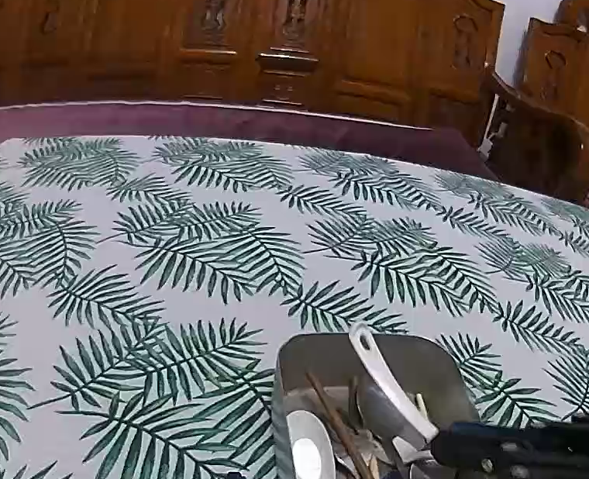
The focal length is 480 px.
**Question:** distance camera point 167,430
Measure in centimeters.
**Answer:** approx. 28.7cm

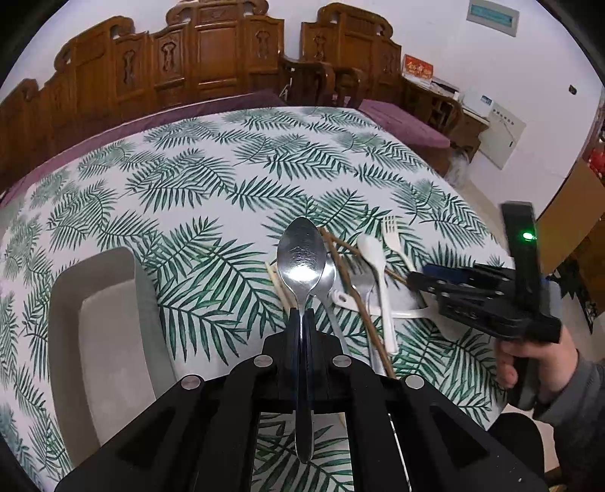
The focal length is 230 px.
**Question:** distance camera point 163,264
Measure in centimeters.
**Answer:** approx. 23.3cm

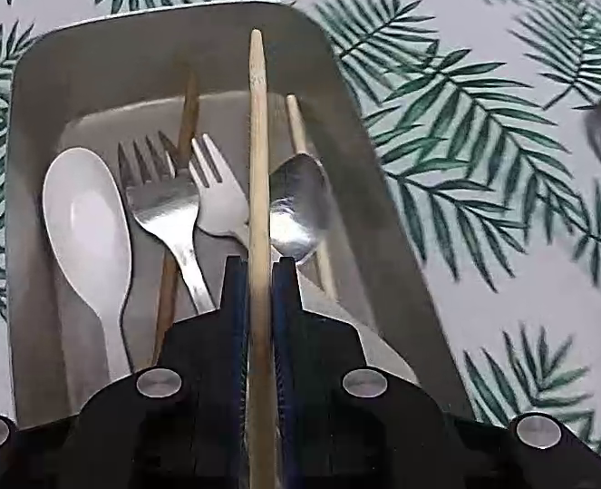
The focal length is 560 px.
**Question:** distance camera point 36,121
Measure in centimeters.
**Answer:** approx. 19.7cm

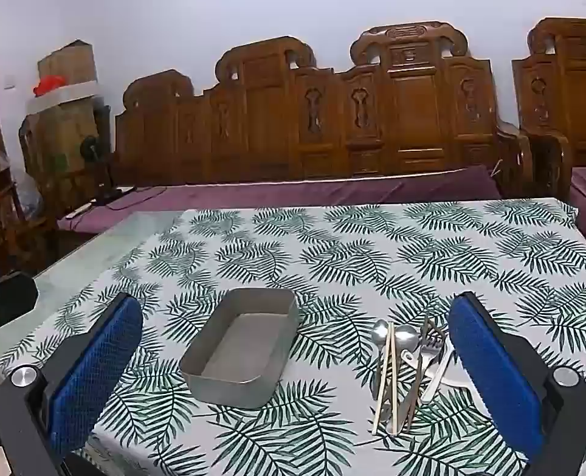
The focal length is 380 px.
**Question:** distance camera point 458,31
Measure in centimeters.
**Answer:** approx. 130.3cm

